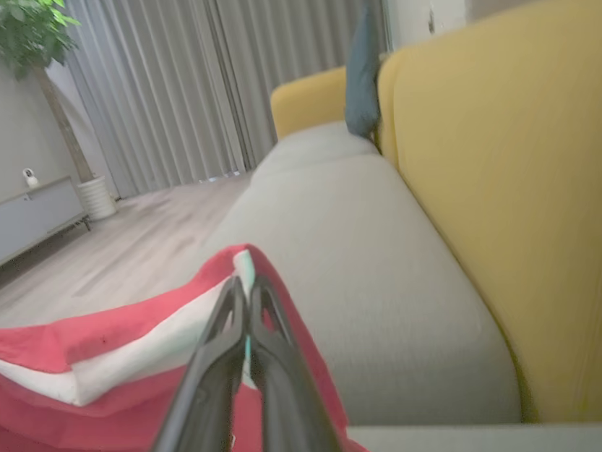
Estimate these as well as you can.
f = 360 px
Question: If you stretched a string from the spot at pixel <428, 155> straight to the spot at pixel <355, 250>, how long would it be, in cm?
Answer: It comes to 32.9 centimetres.

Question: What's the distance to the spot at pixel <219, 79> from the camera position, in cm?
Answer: 341.0 centimetres.

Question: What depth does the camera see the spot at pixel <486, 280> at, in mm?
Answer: Roughly 551 millimetres.

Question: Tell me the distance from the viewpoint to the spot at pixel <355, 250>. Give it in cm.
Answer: About 67.2 centimetres from the camera.

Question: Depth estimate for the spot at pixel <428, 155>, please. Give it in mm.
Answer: Somewhere near 860 millimetres.

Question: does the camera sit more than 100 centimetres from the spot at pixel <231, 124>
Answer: Yes

